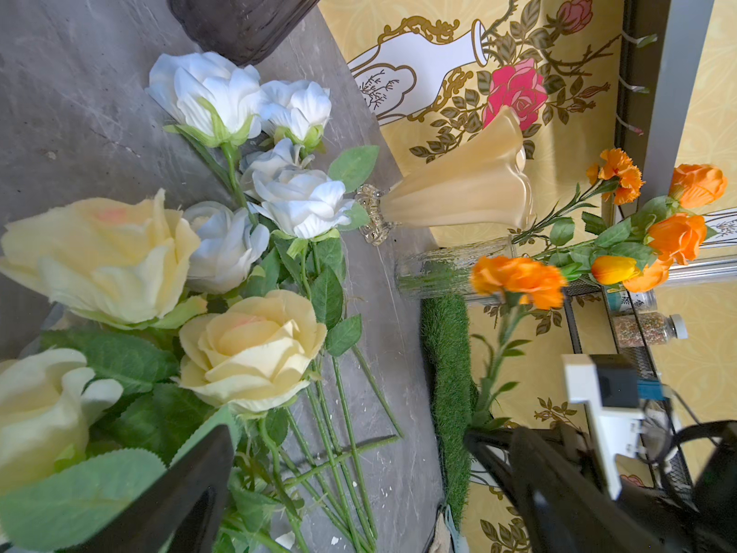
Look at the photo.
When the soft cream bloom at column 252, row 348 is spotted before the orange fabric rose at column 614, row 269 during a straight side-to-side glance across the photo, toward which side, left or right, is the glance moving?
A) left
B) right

B) right

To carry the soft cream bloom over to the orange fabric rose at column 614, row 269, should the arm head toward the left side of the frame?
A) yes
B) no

B) no

